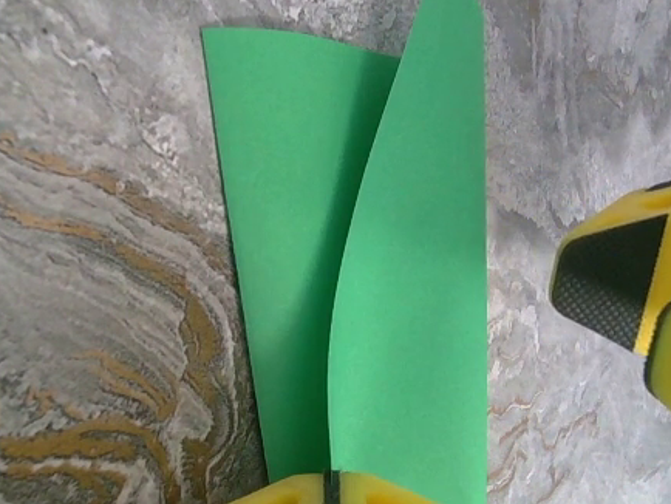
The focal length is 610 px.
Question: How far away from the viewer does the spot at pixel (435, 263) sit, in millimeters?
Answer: 114mm.

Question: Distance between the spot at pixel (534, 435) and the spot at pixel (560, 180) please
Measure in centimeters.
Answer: 8.6cm.

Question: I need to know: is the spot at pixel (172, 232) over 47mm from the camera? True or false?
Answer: True.

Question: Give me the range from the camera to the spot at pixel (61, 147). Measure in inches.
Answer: 2.7in.

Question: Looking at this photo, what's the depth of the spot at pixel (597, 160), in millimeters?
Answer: 246mm.

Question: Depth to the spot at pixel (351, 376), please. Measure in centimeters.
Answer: 10.0cm.

